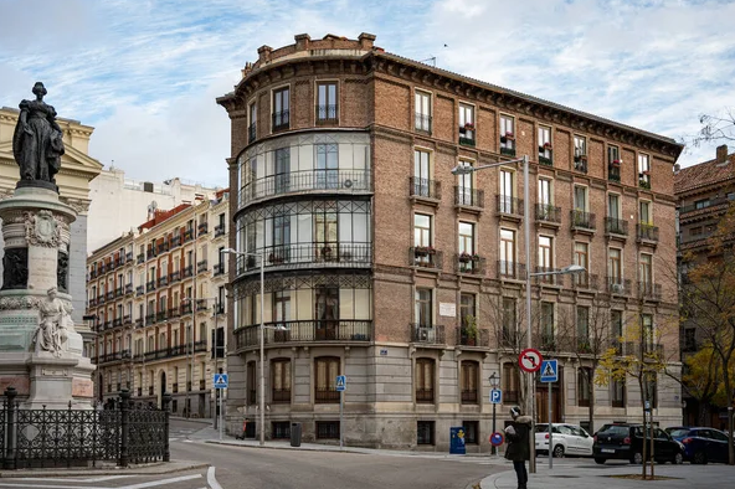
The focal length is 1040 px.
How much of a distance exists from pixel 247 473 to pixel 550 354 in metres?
35.3

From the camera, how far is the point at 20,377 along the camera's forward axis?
886 inches

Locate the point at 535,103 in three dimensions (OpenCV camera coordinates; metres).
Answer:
(9.35, -7.83, 57.92)

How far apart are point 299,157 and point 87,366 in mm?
27950

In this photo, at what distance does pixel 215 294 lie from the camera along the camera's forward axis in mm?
79037

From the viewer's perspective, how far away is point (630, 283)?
205 ft

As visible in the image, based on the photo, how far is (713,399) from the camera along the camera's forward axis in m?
66.9

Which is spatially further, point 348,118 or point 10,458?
point 348,118

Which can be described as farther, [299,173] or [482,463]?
[299,173]

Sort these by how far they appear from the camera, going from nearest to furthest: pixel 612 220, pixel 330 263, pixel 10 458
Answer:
pixel 10 458 < pixel 330 263 < pixel 612 220

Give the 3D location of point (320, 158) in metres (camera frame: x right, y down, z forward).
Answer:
(-2.26, -4.19, 50.52)

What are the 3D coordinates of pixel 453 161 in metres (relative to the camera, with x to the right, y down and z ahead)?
(4.46, -4.27, 53.88)

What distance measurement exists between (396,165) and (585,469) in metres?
23.2

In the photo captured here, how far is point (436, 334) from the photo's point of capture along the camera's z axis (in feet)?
169

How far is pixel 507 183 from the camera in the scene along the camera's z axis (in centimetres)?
5686

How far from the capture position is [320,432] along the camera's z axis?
49.4m

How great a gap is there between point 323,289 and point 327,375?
13.4ft

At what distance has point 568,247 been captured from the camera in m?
59.0

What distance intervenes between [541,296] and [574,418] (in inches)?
279

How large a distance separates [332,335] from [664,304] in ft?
83.1

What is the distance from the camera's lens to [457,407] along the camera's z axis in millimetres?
51953

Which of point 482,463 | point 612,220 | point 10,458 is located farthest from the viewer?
point 612,220

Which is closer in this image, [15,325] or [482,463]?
[15,325]
